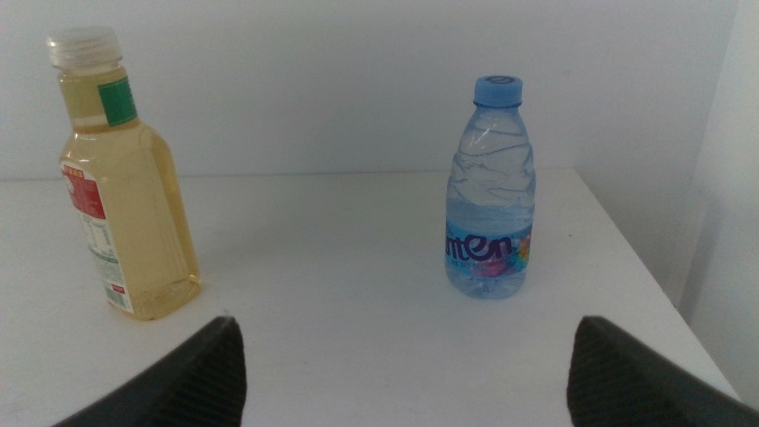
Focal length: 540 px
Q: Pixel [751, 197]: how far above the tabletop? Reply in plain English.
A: Pixel [751, 197] is 0.017 m above the tabletop.
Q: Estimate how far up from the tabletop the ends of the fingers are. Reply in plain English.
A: The fingertips are 0.169 m off the tabletop.
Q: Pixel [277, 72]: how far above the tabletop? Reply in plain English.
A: Pixel [277, 72] is 0.120 m above the tabletop.
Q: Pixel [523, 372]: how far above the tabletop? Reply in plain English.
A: Relative to the tabletop, the height of pixel [523, 372] is 0.000 m.
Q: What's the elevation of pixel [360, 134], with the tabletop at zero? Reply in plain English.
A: Relative to the tabletop, the height of pixel [360, 134] is 0.046 m.
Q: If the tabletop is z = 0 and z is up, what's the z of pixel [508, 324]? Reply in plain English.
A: Pixel [508, 324] is 0.000 m above the tabletop.
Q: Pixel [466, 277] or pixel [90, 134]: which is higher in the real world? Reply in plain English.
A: The one that's higher is pixel [90, 134].
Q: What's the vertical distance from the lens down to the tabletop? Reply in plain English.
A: The lens's height over the tabletop is 0.251 m.
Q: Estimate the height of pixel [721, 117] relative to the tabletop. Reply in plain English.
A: Relative to the tabletop, the height of pixel [721, 117] is 0.071 m.
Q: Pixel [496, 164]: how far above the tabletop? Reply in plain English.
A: Measured up from the tabletop, pixel [496, 164] is at 0.112 m.
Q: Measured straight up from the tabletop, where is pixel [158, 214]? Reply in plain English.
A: Measured up from the tabletop, pixel [158, 214] is at 0.079 m.
